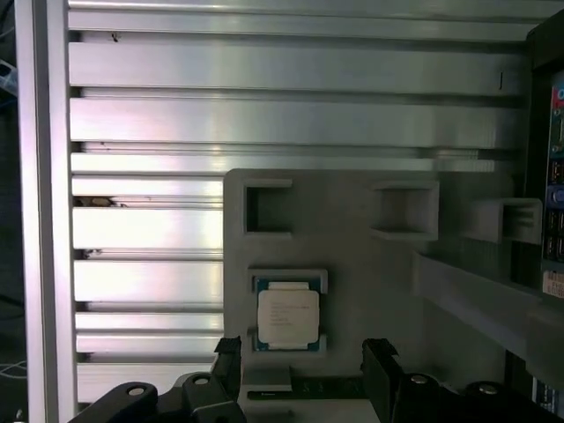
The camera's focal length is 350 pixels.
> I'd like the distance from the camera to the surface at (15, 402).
108.9 centimeters
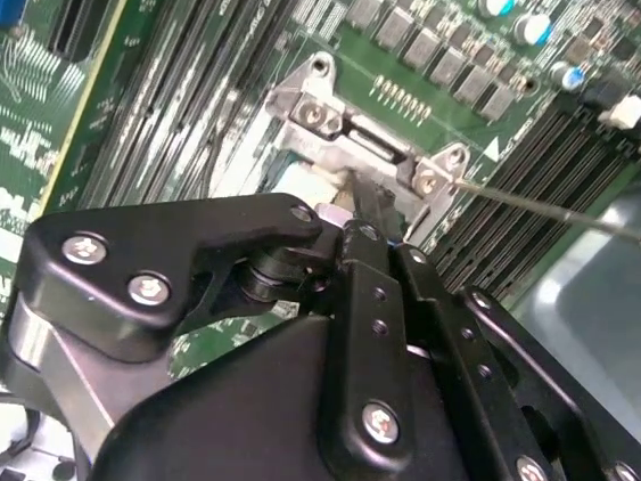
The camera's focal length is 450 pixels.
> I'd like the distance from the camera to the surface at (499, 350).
10.7 centimeters
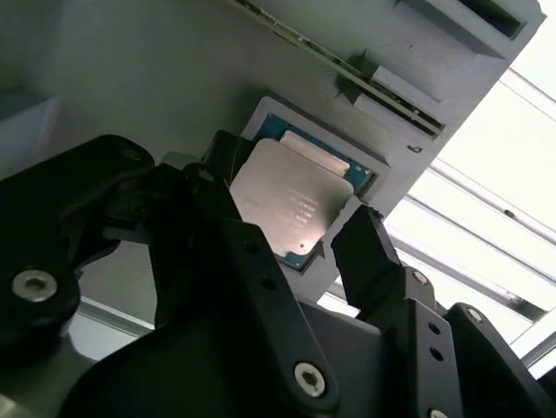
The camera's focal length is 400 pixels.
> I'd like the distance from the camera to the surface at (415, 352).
8.1 centimeters
